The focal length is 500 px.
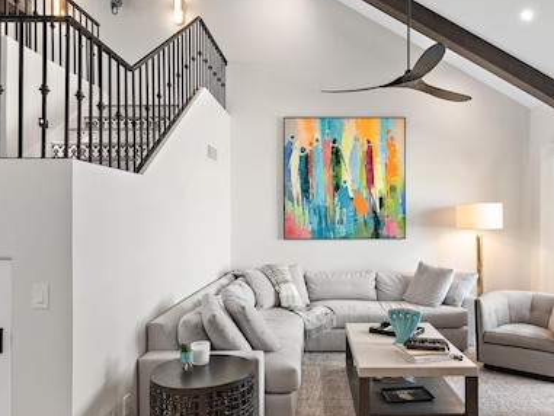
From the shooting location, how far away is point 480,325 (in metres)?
4.77

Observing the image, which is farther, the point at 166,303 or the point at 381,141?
the point at 381,141

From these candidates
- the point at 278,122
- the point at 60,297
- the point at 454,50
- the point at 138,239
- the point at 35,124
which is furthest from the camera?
the point at 278,122

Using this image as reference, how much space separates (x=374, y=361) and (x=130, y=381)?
5.55 ft

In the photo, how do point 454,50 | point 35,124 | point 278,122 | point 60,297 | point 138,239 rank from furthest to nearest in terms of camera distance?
point 278,122
point 454,50
point 35,124
point 138,239
point 60,297

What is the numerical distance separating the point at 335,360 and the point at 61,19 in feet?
13.0

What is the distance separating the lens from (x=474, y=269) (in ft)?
21.0

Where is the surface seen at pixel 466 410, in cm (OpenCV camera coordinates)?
(137, 147, 353)

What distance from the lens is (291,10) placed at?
6.61 m

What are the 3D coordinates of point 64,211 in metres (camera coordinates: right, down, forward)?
(-1.09, 0.02, 2.72)

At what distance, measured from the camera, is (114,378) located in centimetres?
320

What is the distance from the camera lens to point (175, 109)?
479cm

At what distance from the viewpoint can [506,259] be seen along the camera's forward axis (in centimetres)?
638

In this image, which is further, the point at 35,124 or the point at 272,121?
the point at 272,121

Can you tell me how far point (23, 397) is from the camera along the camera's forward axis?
2.74 metres

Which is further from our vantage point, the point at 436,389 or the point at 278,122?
the point at 278,122

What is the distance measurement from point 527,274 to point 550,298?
1.61 meters

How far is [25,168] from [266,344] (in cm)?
208

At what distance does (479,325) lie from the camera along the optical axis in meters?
4.79

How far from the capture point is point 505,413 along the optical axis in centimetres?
376

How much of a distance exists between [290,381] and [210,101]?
3258 millimetres

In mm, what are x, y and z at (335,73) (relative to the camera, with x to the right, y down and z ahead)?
(773, -1759, 6513)

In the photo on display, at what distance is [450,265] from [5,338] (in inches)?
204
